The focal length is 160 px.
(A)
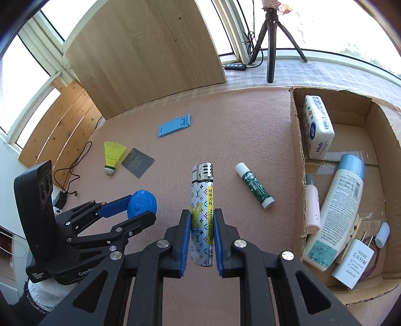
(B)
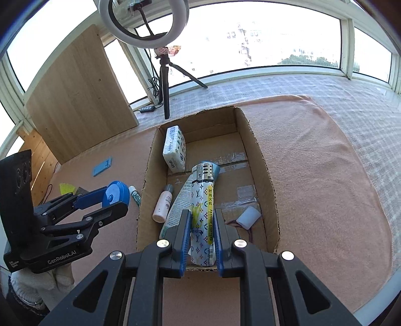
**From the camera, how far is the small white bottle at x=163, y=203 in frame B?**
Around 22.9 cm

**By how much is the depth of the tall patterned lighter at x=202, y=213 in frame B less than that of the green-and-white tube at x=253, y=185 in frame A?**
7.1 cm

